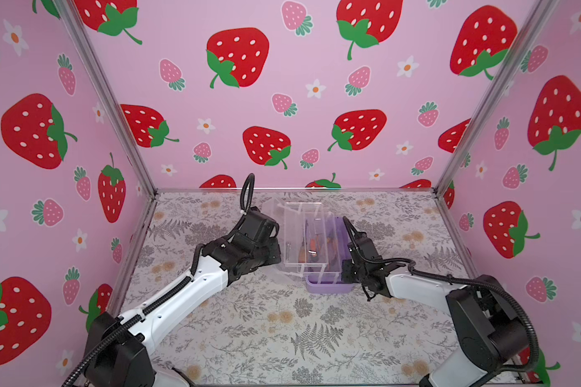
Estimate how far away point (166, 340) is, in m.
0.87
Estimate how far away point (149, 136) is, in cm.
108.2
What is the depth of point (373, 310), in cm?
92.1
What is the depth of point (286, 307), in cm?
92.9
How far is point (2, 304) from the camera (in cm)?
60.6
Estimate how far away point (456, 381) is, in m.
0.59
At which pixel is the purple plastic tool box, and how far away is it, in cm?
(325, 233), 91.2 cm
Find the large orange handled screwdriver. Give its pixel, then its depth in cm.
(313, 256), 91.2 cm
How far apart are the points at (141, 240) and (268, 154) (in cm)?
56.7
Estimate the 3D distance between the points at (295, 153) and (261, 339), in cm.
66.7
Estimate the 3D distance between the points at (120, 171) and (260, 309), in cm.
67.3
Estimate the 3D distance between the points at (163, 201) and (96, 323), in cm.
83.5
